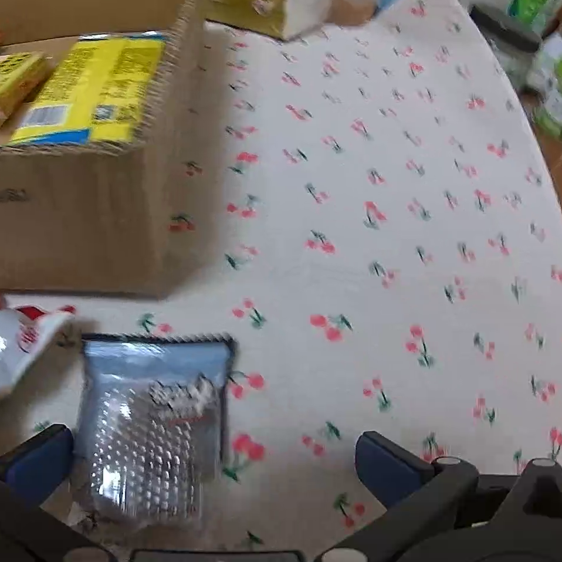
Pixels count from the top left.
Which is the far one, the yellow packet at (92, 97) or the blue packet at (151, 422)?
The yellow packet.
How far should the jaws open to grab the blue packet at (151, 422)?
5.1 centimeters.
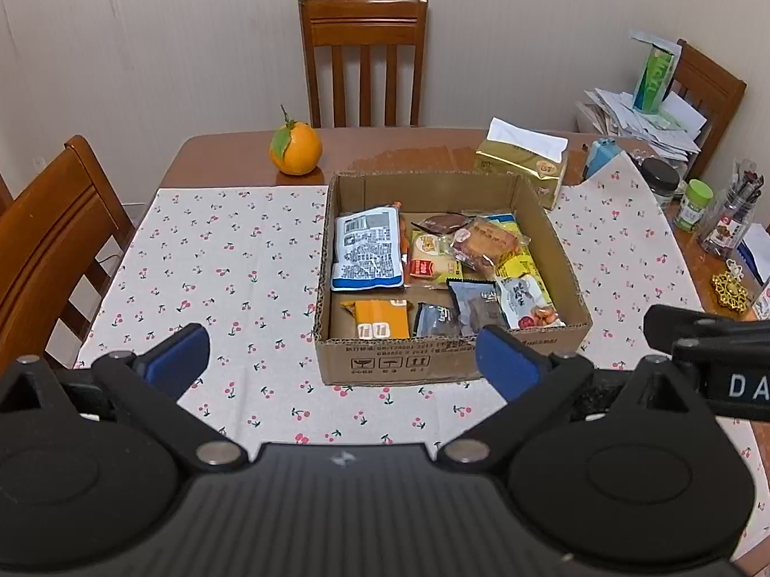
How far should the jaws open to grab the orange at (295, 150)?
7.6 centimeters.
